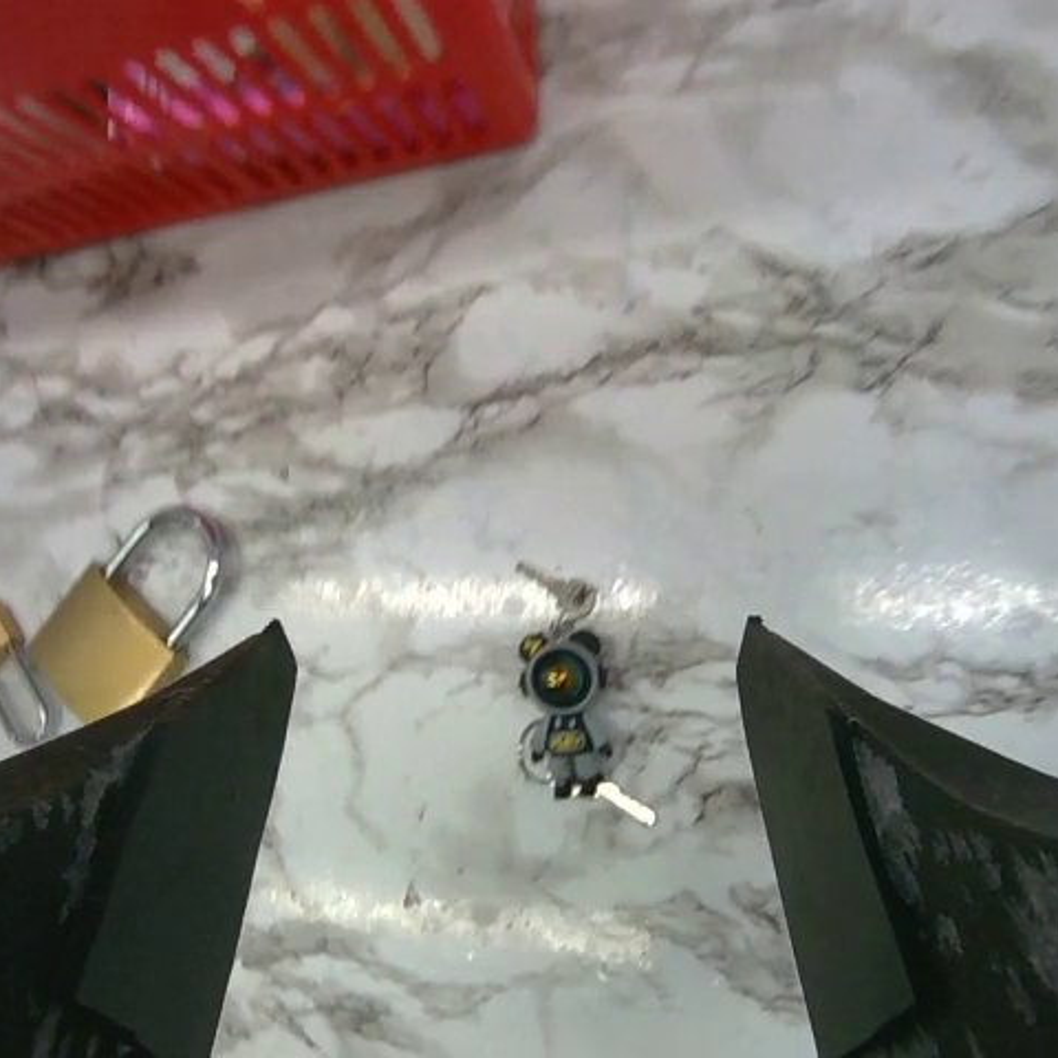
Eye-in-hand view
To keep a tool well away from the small padlock seen at <104, 649>, on which side of the thin key seen at <609, 792> should it wait, left or right in the image?
Right.
To push the small padlock seen at <104, 649> away from the thin key seen at <609, 792>, which side of the small padlock seen at <104, 649> does my hand go on, left or right, from the camera's view?
Right.
